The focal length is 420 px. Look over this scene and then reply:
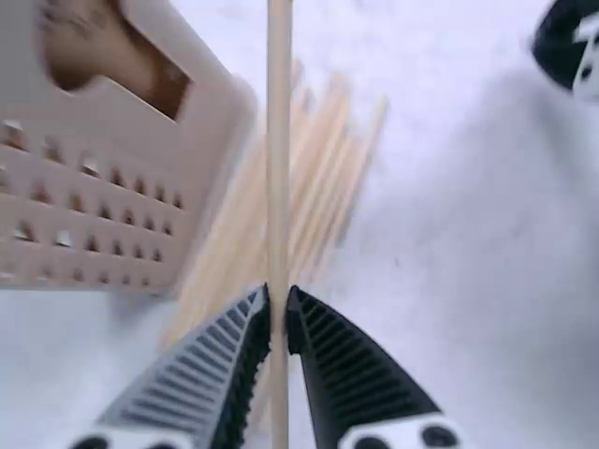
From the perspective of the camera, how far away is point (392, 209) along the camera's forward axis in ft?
0.749

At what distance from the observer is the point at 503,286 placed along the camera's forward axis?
0.677 feet

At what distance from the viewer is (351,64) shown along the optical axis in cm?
24.7

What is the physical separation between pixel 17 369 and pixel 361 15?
33.3cm

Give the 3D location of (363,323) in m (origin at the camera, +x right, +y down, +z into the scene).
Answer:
(0.034, 0.052, 0.225)

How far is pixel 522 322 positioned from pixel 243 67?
0.214m

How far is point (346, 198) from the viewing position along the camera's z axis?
0.236 metres

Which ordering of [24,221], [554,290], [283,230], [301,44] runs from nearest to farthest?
[283,230]
[24,221]
[554,290]
[301,44]

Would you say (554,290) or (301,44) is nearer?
(554,290)

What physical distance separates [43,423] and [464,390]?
272 millimetres

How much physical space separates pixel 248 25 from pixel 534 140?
18.3cm

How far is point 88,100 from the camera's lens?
162mm

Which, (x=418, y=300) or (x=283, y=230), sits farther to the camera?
(x=418, y=300)

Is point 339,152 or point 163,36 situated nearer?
point 163,36

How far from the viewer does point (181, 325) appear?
25.9 centimetres

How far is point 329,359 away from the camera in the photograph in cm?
9.9

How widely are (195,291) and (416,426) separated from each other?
7.97 inches

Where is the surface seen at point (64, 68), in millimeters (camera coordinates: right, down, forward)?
(-83, -55, 149)

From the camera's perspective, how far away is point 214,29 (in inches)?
11.05

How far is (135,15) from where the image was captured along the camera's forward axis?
0.546 ft

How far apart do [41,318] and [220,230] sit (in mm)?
155

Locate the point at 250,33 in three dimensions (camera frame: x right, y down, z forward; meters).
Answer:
(-0.032, -0.123, 0.270)

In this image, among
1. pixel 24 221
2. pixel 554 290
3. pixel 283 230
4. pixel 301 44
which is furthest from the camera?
pixel 301 44
